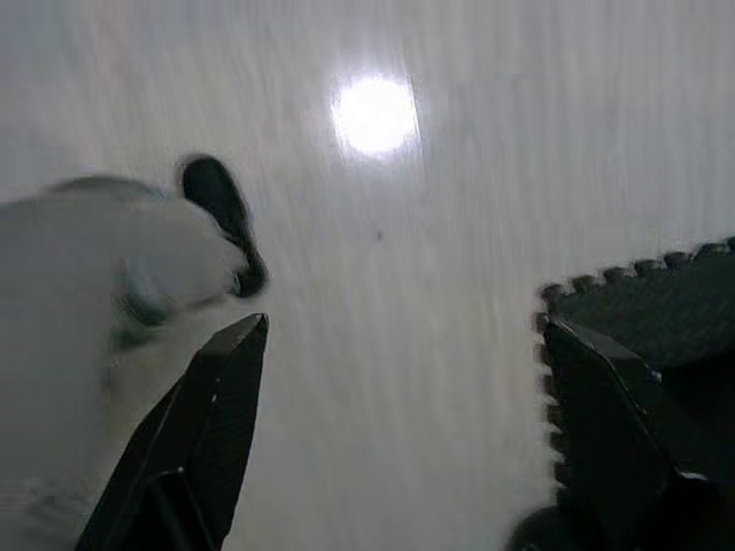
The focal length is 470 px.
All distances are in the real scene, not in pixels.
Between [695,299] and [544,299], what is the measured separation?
207mm

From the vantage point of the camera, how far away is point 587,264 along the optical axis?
66.9 cm

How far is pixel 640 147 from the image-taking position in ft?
2.202

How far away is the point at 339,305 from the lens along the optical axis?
25.57 inches

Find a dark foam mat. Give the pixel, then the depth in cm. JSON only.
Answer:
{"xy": [655, 311], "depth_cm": 65.0}

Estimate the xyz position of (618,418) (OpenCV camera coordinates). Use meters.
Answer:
(0.043, 0.025, 0.079)

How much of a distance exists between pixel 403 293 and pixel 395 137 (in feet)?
0.705

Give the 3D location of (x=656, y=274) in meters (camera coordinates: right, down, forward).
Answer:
(0.403, 0.007, 0.649)

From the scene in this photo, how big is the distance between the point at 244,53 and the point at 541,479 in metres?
0.755

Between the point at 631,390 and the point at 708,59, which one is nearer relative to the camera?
the point at 631,390

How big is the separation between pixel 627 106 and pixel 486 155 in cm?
21.8

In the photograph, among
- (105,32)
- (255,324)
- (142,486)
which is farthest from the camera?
(105,32)

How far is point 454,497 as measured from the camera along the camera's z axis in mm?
722

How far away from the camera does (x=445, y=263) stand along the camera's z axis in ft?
2.185

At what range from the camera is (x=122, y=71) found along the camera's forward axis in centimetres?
55.2

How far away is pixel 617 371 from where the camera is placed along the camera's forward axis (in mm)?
83

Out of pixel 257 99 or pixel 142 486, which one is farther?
pixel 257 99

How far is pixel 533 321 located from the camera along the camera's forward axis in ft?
2.296
